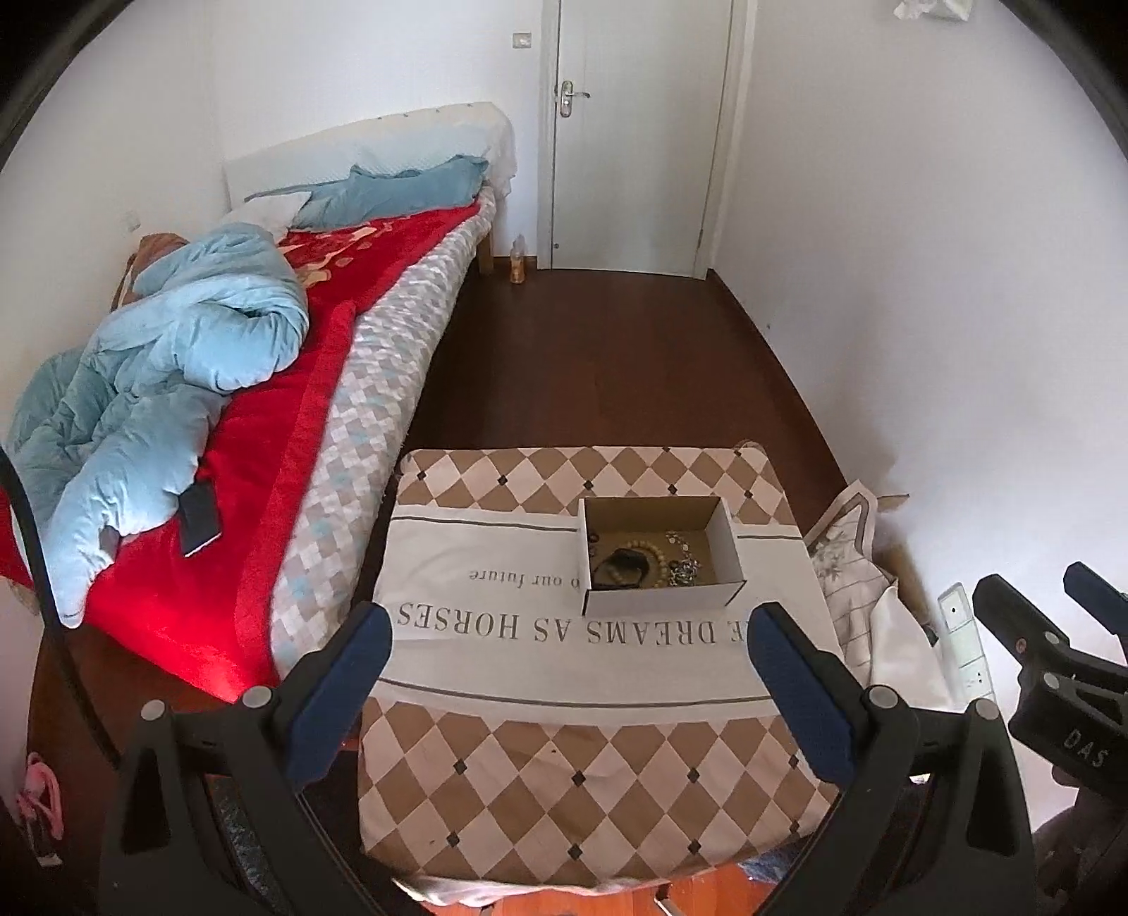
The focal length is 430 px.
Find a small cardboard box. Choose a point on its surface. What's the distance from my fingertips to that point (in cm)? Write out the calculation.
Where the fingertips would meet: at (566, 590), depth ≈ 13.1 cm
Small cardboard box: at (620, 520), depth ≈ 53.9 cm
Forward = object depth - fingertip depth = 53.9 - 13.1 = 40.8 cm
Right of the fingertips ≈ 6.8 cm
Down from the fingertips ≈ 1.8 cm
Distance = √(forward² + right² + down²) = √(40.8² + 6.8² + 1.8²) = 41.4 cm
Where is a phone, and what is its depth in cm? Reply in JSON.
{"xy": [197, 513], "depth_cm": 46.4}
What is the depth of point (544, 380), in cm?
149.6
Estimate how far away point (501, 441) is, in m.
1.300
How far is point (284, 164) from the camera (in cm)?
140.0
